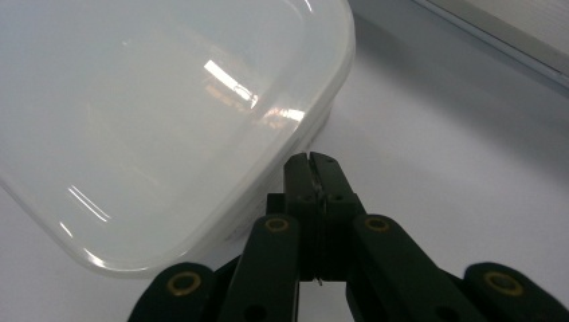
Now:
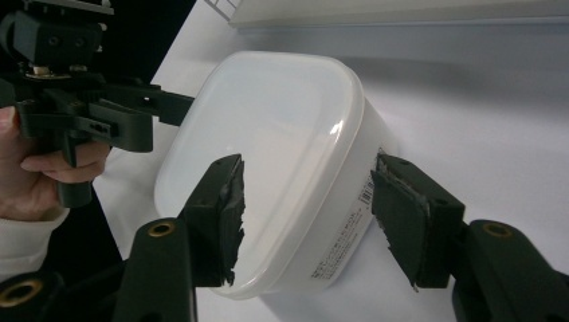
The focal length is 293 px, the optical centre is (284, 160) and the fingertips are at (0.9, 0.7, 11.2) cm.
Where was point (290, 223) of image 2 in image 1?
[227, 197]
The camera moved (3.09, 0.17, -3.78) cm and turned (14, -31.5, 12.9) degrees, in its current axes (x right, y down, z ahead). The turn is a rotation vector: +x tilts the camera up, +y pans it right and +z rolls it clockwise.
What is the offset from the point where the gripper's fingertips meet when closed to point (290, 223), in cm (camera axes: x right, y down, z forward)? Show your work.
In image 1: (227, 197)
Lens distortion: small
Corrected for the turn = (227, 197) rotated by (-14, 31.5, -12.9) degrees = (415, 273)
Shift in x = 415 − 290 = 125 px
Pixels from centre = 415 − 284 = 131 px
Depth = (focal length × move right − pixels from centre × move ahead) / shift = (293 × 3.09 − 131 × (-3.78)) / 125 = (905.37 − (-495.18)) / 125 = 1400.55 / 125 = 11.2 cm
Right of the camera = (x − centre x) × depth / focal length = (290 − 284) × 11.2 / 293 = 0.2 cm
Down from the camera = (y − centre y) × depth / focal length = (223 − 160) × 11.2 / 293 = 2.4 cm
From the fingertips = (right, down, depth) − fingertips = (0.2, 2.4, 11.2) − (0.9, 0.7, 11.2) = (-0.7, 1.7, 0.0) cm
Is that point where the fingertips would close? maybe
